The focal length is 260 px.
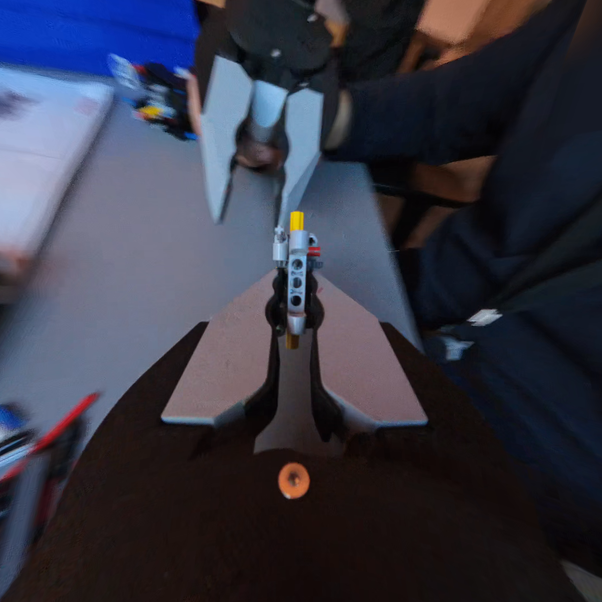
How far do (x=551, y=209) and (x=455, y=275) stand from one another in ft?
0.276

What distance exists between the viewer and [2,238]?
0.173 metres

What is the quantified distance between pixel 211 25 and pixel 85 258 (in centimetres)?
17.4

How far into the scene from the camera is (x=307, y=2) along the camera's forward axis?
0.572 feet

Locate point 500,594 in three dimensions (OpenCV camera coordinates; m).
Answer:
(0.029, 0.042, 0.039)

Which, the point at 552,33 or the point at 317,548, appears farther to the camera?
the point at 552,33

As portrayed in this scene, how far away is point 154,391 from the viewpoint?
0.070 m

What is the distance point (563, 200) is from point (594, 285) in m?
0.070

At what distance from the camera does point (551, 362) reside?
0.198 meters

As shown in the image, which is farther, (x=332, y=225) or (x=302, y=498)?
(x=332, y=225)

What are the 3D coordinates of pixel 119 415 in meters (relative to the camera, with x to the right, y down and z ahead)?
(-0.045, 0.028, 0.064)

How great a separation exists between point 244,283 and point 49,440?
0.461 feet

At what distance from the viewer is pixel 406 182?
410 millimetres

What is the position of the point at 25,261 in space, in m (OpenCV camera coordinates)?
(-0.182, -0.026, 0.170)

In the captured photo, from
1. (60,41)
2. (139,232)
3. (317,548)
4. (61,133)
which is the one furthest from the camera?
(60,41)

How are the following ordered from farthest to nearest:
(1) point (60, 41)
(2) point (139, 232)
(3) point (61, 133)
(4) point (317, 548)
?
(1) point (60, 41) > (3) point (61, 133) > (2) point (139, 232) > (4) point (317, 548)

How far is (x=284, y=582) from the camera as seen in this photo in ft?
0.130

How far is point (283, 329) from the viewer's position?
0.414 ft

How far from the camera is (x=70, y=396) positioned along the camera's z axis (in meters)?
0.144

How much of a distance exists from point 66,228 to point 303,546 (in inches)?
9.85

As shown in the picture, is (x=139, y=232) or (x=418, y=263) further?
(x=418, y=263)

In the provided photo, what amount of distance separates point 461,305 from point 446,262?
5.0 cm

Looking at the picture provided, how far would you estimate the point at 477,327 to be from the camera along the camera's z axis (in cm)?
23.3
